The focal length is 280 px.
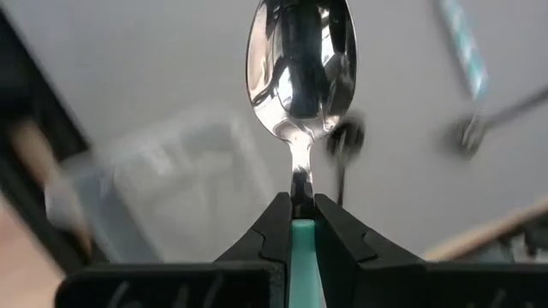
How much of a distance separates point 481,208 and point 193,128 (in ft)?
1.18

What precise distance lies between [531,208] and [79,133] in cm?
53.0

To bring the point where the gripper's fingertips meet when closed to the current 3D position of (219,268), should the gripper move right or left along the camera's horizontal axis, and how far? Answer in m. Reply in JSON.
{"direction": "left", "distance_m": 0.017}

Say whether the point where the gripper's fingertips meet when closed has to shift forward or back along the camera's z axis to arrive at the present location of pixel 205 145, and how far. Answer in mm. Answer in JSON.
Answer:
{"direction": "forward", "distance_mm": 155}

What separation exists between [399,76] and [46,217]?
1.168 feet

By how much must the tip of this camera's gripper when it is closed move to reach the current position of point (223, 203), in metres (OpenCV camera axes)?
(-0.064, 0.028, 0.173)

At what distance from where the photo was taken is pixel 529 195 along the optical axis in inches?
14.04

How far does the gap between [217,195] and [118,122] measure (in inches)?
4.43

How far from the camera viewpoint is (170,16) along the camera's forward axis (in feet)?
0.76

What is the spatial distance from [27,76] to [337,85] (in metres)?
0.25

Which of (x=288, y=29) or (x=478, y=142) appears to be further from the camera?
(x=478, y=142)

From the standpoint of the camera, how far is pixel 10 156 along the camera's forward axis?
0.23 metres

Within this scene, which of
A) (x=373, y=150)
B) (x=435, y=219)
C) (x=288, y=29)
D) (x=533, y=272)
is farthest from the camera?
(x=435, y=219)

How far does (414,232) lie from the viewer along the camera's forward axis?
337mm

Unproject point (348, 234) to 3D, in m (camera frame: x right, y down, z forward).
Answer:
(0.018, 0.020, 0.070)

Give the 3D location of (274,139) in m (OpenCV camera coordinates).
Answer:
(-0.002, -0.017, 0.275)

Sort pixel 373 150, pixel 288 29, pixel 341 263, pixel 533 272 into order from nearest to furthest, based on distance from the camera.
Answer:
pixel 533 272
pixel 341 263
pixel 288 29
pixel 373 150

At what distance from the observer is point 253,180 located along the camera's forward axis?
0.28 m

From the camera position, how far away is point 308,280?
86 millimetres

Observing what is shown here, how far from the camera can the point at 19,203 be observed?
0.758 ft

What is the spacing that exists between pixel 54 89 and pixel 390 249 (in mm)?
280

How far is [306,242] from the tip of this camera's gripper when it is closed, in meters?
0.02

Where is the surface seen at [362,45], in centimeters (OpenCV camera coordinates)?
(8.3, -10.7, 26.7)

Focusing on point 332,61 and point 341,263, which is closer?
point 341,263

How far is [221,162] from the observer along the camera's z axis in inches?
10.68

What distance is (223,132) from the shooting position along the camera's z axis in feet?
0.87

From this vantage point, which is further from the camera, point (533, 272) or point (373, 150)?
point (373, 150)
